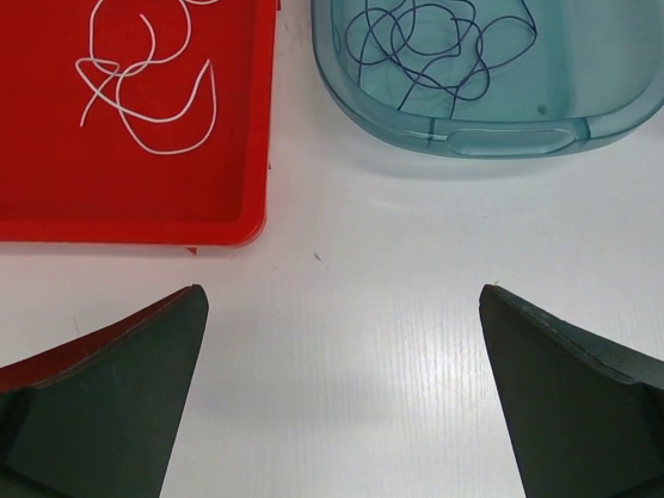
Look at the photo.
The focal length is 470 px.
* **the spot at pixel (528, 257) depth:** 358 millimetres.
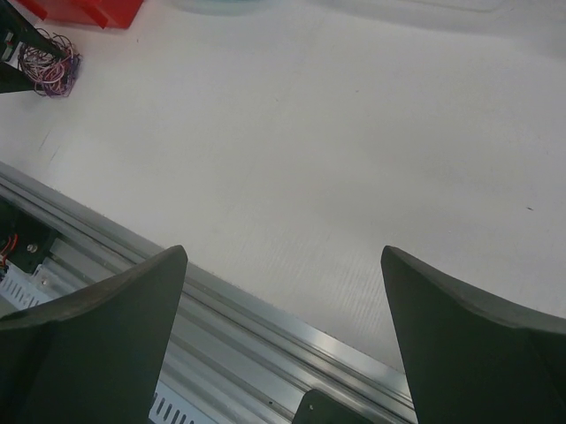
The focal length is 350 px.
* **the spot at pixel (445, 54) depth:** 385 millimetres.
